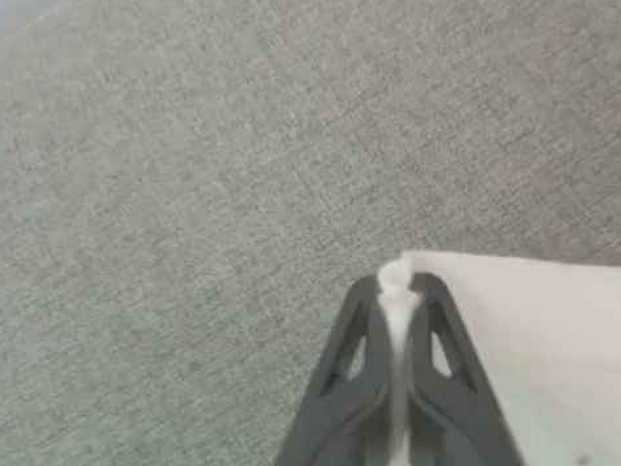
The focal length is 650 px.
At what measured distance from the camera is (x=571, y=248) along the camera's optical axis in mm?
135

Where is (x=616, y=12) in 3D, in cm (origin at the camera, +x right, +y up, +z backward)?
(7.5, 5.5, -14.8)

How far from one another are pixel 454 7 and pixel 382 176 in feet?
0.163

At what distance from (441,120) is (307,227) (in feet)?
0.136

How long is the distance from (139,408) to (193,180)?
0.182 feet

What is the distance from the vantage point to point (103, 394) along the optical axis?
0.527 feet

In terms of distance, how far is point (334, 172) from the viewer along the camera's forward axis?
15.9 centimetres

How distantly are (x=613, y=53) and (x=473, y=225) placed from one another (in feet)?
0.181

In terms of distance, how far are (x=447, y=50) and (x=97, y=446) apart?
0.124 meters

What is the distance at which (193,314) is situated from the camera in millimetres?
160

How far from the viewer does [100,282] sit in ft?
0.558

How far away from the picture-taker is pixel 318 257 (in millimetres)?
153

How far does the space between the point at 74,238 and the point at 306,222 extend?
0.199 feet

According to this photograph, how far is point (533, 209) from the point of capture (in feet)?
0.459

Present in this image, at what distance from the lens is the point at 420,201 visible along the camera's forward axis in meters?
0.149

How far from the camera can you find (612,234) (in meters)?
0.133

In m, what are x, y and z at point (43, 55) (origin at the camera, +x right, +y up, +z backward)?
(-0.074, 0.050, -0.192)

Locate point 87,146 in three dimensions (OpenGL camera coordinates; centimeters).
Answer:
(-5.8, 2.3, -18.0)
